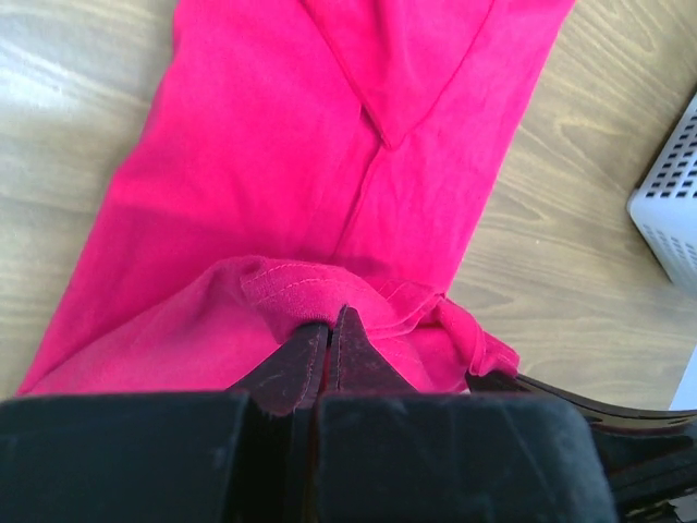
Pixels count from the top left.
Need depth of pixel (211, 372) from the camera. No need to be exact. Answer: It's about 0.20 m away.
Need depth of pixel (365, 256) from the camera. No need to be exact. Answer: It's about 0.27 m away.
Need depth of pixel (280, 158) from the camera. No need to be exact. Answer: It's about 0.22 m away.
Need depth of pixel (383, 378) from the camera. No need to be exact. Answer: It's about 0.08 m away.
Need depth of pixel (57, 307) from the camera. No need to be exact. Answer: It's about 0.20 m away.
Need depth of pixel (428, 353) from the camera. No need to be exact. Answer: It's about 0.24 m away.
